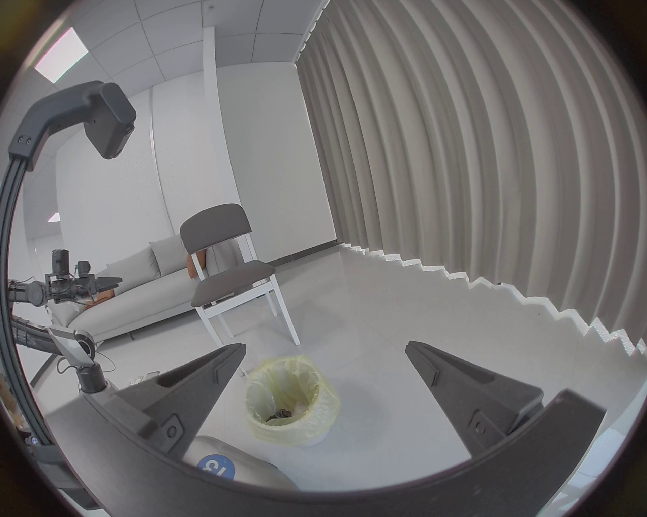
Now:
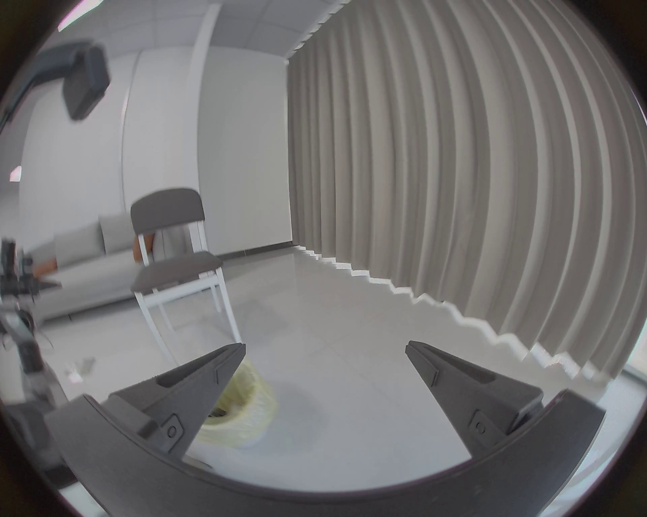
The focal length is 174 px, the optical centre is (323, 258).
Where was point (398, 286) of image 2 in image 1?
[453, 272]
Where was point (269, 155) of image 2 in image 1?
[300, 159]
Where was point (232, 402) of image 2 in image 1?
[296, 402]
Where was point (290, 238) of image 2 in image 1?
[334, 237]
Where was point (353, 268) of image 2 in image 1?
[403, 258]
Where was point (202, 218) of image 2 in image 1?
[249, 230]
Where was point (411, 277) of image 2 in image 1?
[465, 261]
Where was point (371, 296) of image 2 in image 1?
[425, 285]
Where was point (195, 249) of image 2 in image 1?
[246, 260]
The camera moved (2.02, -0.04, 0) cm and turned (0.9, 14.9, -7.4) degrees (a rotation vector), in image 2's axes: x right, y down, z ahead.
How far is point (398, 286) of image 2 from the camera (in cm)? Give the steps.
In image 1: (453, 272)
Lens distortion: too large to triangulate
Depth ≈ 124.8 cm
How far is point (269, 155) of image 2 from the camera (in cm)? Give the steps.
In image 1: (300, 159)
Lens distortion: too large to triangulate
Depth ≈ 202.6 cm
